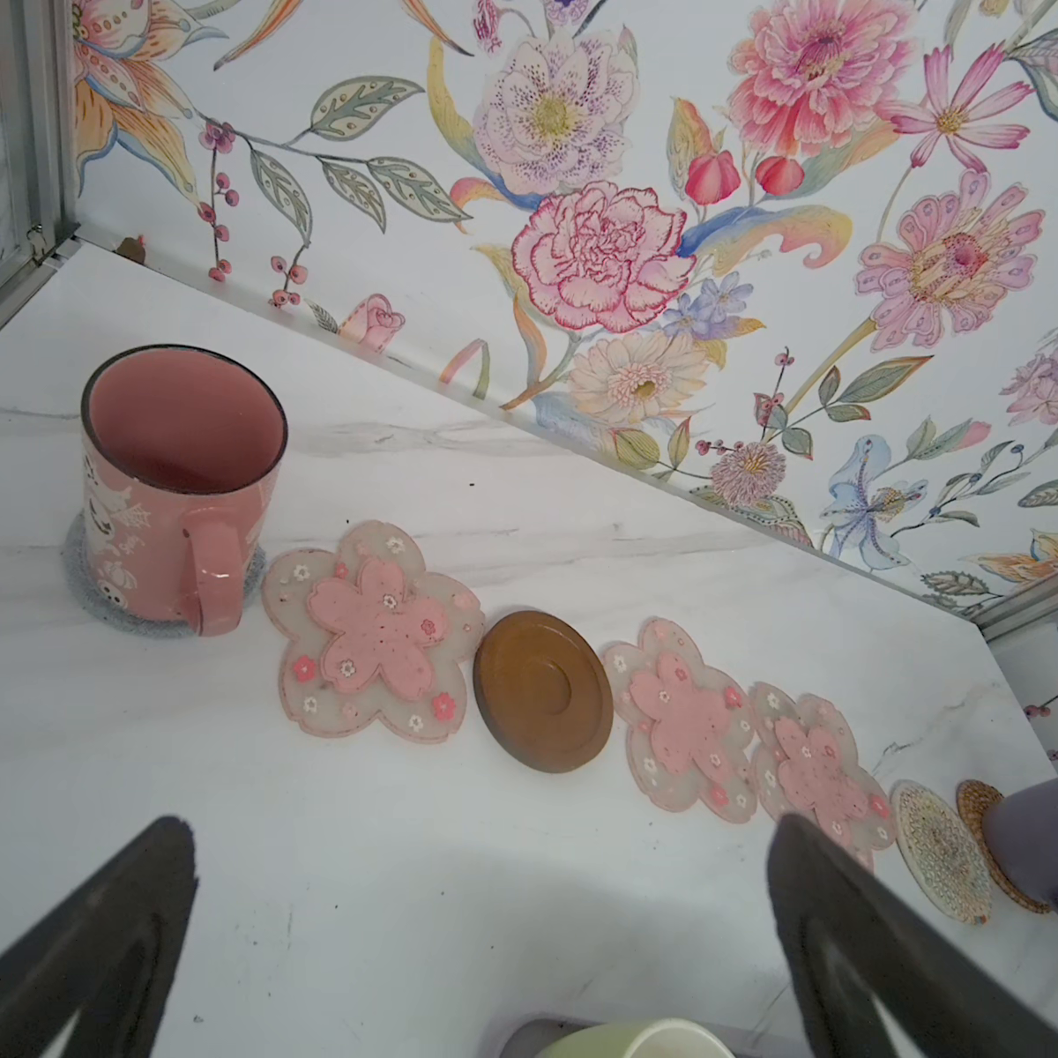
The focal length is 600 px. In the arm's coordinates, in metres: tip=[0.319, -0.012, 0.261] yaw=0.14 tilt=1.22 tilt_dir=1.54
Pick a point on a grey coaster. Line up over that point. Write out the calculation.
Grey coaster: pixel (164, 629)
Spot straight below the gripper: (240, 1000)
Gap right in the picture ≈ -0.081 m
Gap up in the picture ≈ 0.155 m
Picture right, in the arm's axes = (cos(yaw), sin(yaw)) = (cos(0.14), sin(0.14)) = (0.990, 0.140)
Picture up, in the arm's axes = (-sin(yaw), cos(yaw)) = (-0.140, 0.990)
Move = gap right × picture right + gap up × picture up = -0.081 × (0.990, 0.140) + 0.155 × (-0.140, 0.990) = (-0.102, 0.142) m
Target = tip + move = (0.319, -0.012) + (-0.102, 0.142) = (0.217, 0.130) m
Distance to move = √((-0.102)² + 0.142²) = 0.175 m
Lined up already (within 0.02 m)? 0.175 ≥ 0.02, so no
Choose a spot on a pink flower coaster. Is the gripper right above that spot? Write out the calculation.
Pink flower coaster: pixel (381, 626)
Spot straight below the gripper: (240, 1000)
Gap right in the picture ≈ 0.044 m
Gap up in the picture ≈ 0.189 m
Picture right, in the arm's axes = (cos(yaw), sin(yaw)) = (cos(0.14), sin(0.14)) = (0.990, 0.140)
Picture up, in the arm's axes = (-sin(yaw), cos(yaw)) = (-0.140, 0.990)
Move = gap right × picture right + gap up × picture up = 0.044 × (0.990, 0.140) + 0.189 × (-0.140, 0.990) = (0.017, 0.193) m
Target = tip + move = (0.319, -0.012) + (0.017, 0.193) = (0.336, 0.181) m
Distance to move = √(0.017² + 0.193²) = 0.194 m
Lined up (within 0.02 m)? 0.194 ≥ 0.02, so no
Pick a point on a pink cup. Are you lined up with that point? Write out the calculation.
Pink cup: pixel (187, 431)
Spot straight below the gripper: (240, 1000)
Gap right in the picture ≈ -0.096 m
Gap up in the picture ≈ 0.223 m
Picture right, in the arm's axes = (cos(yaw), sin(yaw)) = (cos(0.14), sin(0.14)) = (0.990, 0.140)
Picture up, in the arm's axes = (-sin(yaw), cos(yaw)) = (-0.140, 0.990)
Move = gap right × picture right + gap up × picture up = -0.096 × (0.990, 0.140) + 0.223 × (-0.140, 0.990) = (-0.126, 0.207) m
Target = tip + move = (0.319, -0.012) + (-0.126, 0.207) = (0.193, 0.195) m
Distance to move = √((-0.126)² + 0.207²) = 0.242 m
Lined up (within 0.02 m)? 0.242 ≥ 0.02, so no
